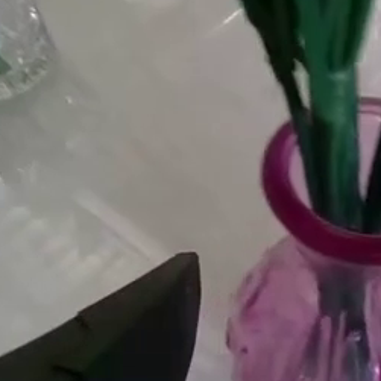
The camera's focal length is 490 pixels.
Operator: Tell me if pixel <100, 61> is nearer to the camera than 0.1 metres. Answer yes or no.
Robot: No.
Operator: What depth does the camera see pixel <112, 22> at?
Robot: 0.345 metres.
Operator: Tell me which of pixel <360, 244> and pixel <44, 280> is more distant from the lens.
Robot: Pixel <44, 280>.
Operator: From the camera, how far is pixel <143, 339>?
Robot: 0.067 metres.
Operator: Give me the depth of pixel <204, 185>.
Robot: 0.245 metres.
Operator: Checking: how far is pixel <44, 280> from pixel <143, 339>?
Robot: 0.170 metres.
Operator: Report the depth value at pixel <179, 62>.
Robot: 0.307 metres.
